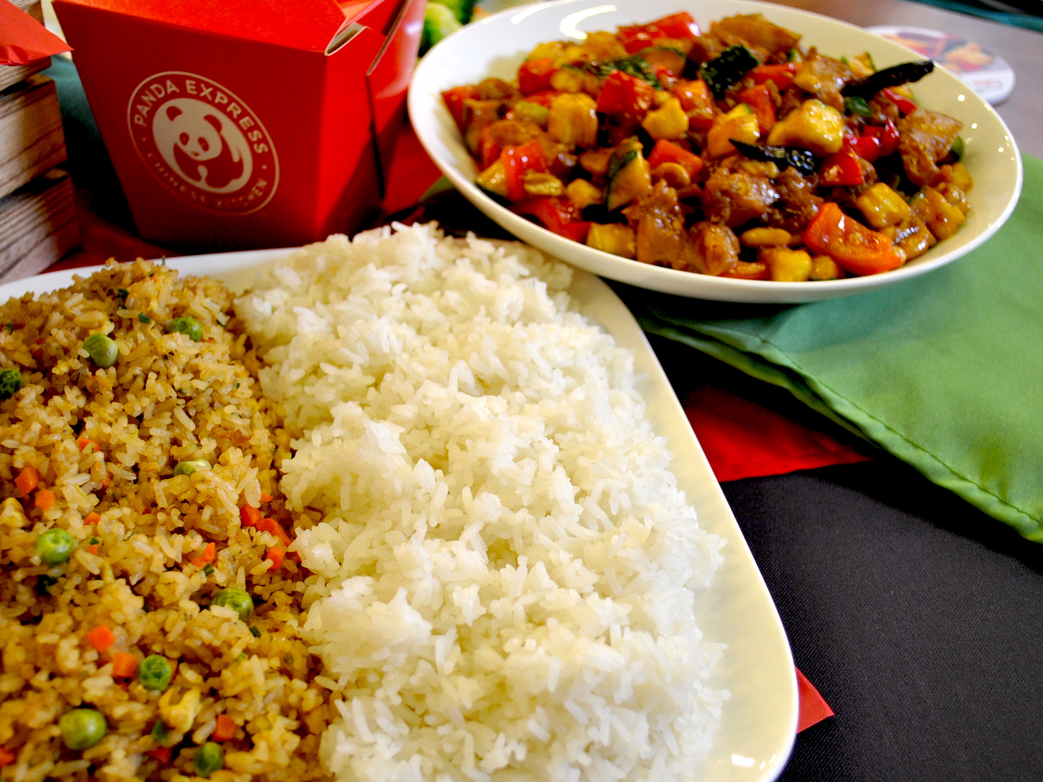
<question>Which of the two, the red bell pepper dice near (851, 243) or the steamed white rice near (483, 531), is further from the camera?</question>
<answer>The red bell pepper dice</answer>
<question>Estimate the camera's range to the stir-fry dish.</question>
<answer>0.367 m</answer>
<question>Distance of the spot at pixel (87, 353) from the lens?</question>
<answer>0.291 m</answer>
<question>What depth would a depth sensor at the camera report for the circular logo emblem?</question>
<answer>0.358 m</answer>
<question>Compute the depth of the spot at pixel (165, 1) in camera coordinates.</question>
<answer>0.322 m</answer>
